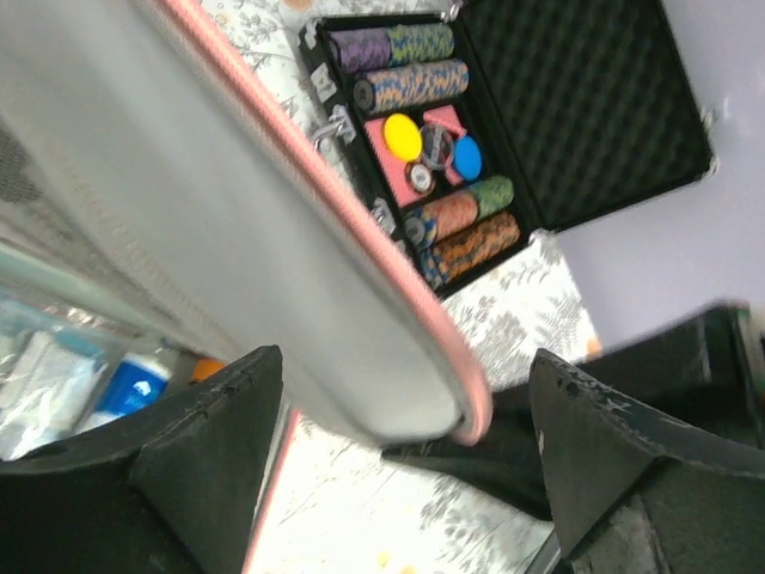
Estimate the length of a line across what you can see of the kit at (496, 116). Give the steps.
Actual size ≈ 36.9 cm
Edges: (351, 168), (676, 52)
Apparent size = √((676 - 351)² + (168 - 52)²) = 345 px
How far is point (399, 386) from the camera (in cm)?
17.6
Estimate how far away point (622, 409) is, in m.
0.095
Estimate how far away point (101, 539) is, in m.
0.064
